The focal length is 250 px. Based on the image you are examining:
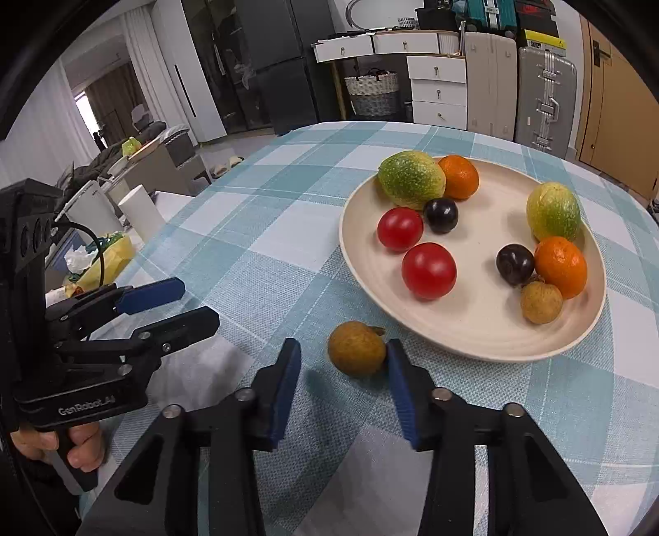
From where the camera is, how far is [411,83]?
125.0 cm

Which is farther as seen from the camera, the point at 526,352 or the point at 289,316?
the point at 289,316

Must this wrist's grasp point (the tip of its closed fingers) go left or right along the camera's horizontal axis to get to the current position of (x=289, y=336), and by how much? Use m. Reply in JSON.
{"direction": "left", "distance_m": 0.035}

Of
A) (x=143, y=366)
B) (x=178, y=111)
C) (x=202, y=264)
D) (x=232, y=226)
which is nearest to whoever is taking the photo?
(x=143, y=366)

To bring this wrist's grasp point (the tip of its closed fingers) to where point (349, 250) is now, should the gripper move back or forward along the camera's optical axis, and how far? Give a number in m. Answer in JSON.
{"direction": "forward", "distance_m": 0.034}

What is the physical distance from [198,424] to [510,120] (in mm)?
1856

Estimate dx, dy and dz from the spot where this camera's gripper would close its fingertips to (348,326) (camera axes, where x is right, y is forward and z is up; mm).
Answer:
(3, 1, 15)

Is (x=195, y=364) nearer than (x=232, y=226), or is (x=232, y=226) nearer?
(x=195, y=364)

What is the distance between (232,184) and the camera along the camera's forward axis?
342mm

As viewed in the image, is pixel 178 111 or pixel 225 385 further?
pixel 178 111

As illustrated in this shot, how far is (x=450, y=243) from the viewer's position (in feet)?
0.60

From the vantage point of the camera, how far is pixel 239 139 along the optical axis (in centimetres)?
247.7

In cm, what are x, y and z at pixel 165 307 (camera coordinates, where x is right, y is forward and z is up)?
(-16.8, 19.9, -2.1)

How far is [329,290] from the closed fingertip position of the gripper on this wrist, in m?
0.06

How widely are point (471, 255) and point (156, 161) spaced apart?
1.36m

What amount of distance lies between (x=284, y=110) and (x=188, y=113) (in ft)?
6.16

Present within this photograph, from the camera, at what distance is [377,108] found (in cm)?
150.4

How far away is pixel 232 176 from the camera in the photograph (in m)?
0.37

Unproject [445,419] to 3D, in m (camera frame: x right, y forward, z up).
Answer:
(0.032, 0.064, -0.041)

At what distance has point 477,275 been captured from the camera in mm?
161

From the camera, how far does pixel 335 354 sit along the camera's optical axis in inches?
4.95

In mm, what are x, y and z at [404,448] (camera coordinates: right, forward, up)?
(33, 108, -84)

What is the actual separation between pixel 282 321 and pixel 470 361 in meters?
0.12

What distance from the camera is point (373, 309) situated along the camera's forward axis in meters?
0.17

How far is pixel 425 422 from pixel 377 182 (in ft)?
0.66

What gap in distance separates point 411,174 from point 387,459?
19.4 centimetres

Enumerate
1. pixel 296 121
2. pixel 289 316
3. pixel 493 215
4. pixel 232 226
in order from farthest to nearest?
pixel 296 121
pixel 232 226
pixel 493 215
pixel 289 316
